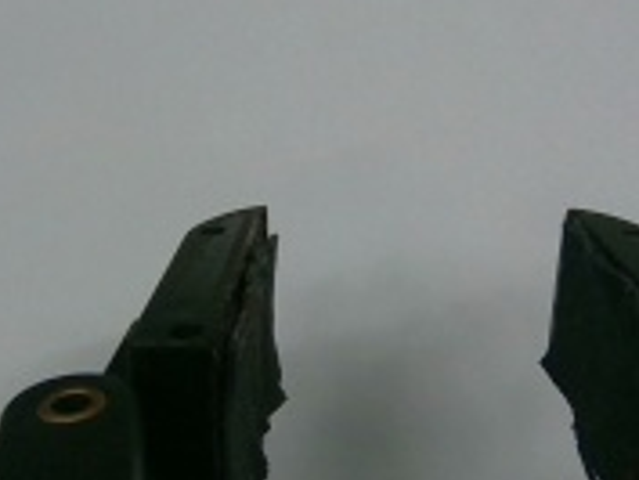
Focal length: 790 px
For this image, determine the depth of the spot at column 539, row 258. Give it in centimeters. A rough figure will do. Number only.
16
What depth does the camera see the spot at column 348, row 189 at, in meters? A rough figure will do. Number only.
0.17
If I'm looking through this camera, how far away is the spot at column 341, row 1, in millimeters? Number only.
208
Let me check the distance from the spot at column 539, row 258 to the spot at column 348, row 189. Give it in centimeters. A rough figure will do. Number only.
4
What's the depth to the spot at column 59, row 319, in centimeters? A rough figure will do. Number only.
16
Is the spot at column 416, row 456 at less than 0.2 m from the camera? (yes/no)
Yes.
